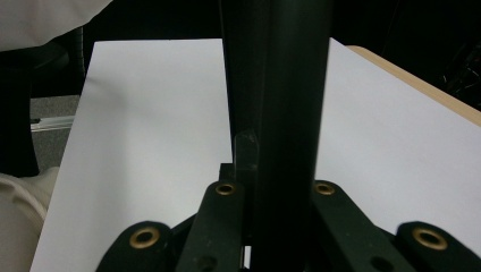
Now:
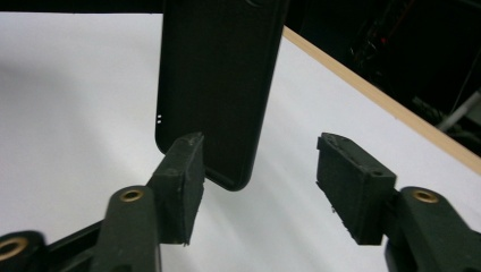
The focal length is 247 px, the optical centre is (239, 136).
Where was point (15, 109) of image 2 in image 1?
[117, 116]
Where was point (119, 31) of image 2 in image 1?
[204, 53]
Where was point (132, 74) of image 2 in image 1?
[213, 90]
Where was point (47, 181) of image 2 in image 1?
[133, 180]
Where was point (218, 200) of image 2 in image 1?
hidden
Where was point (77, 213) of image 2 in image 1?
[155, 214]
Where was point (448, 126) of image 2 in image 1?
out of view
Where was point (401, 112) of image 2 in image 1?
out of view
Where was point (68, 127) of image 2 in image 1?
[155, 134]
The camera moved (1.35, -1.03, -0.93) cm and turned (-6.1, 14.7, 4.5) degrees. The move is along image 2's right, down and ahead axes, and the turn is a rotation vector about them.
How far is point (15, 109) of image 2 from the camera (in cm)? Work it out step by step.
Match in image 1: (117, 116)
Lens distortion: small
Corrected for the turn = (117, 116) rotated by (6.1, -14.7, -4.5) degrees = (19, 97)
Parallax in y = 97 - 109 = -12 px
Pixels from centre = 97 - 136 = -39 px
Depth = (focal length * move down - pixels from centre * move ahead) / parallax = (247 * (-1.03) - (-39) * (-0.93)) / (-12) = (-254.41 - 36.27) / (-12) = -290.68 / (-12) = 24.2 cm
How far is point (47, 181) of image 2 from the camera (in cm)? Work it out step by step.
Match in image 1: (133, 180)
Lens distortion: small
Corrected for the turn = (133, 180) rotated by (6.1, -14.7, -4.5) degrees = (53, 170)
Parallax in y = 170 - 181 = -11 px
Pixels from centre = 170 - 136 = 34 px
Depth = (focal length * move down - pixels from centre * move ahead) / parallax = (247 * (-1.03) - 34 * (-0.93)) / (-11) = (-254.41 - (-31.62)) / (-11) = -222.79 / (-11) = 20.3 cm
